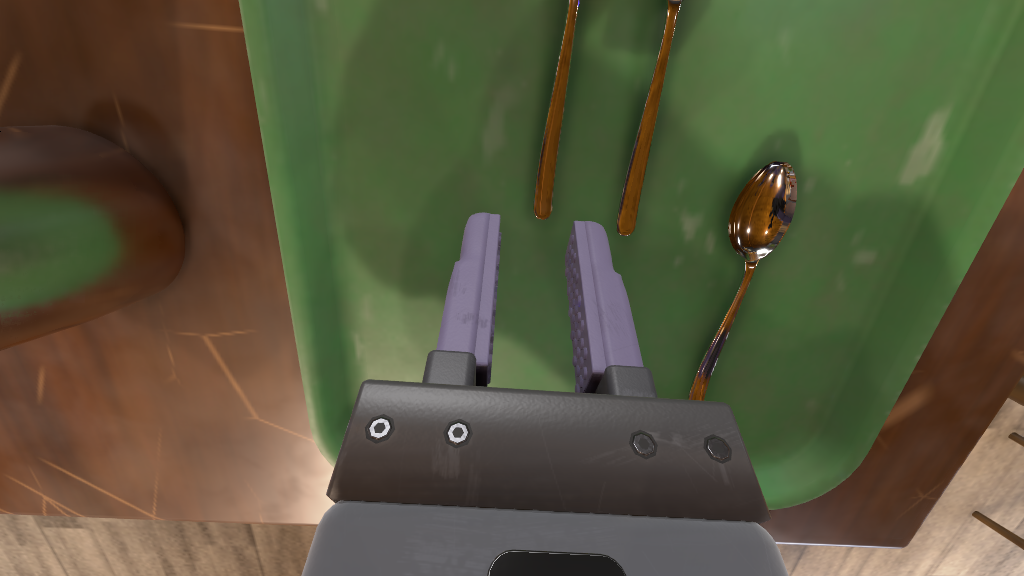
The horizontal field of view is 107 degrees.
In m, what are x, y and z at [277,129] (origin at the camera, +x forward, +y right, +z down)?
(0.156, -0.095, -0.064)

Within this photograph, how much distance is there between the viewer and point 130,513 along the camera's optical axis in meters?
0.268

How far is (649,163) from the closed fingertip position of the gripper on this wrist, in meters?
0.085

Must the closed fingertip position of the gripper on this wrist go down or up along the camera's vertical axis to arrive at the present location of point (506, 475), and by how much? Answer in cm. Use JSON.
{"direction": "down", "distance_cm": 4.7}

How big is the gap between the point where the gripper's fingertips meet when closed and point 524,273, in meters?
0.071

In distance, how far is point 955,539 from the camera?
1.389 metres

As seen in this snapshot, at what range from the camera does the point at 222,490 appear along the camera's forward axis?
260 millimetres

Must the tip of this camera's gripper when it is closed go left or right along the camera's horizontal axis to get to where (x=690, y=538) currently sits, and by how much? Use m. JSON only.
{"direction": "right", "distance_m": 0.019}

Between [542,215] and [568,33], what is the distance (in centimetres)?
7.3

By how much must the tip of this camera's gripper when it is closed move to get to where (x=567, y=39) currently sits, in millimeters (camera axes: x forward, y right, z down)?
(20, 14, -79)

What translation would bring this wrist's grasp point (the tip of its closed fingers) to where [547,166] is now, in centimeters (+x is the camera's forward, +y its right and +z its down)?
(4.6, 0.9, -3.8)

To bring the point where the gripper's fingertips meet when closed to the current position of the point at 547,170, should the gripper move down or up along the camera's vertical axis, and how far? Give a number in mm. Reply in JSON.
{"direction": "up", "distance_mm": 36}

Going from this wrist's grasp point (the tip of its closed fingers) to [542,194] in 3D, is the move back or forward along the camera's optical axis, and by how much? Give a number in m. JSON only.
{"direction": "forward", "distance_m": 0.051}

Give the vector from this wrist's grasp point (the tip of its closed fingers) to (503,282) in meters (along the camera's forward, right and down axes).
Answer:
(0.072, -0.012, 0.014)

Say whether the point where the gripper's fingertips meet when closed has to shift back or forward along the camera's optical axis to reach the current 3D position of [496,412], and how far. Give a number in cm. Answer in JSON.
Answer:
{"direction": "back", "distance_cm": 6.2}

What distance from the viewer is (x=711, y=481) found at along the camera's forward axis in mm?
62

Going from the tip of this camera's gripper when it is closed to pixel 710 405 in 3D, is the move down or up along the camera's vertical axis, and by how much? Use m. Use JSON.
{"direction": "down", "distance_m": 0.039}

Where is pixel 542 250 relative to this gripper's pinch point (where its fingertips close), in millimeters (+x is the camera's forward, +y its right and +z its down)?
(65, 8, -2)
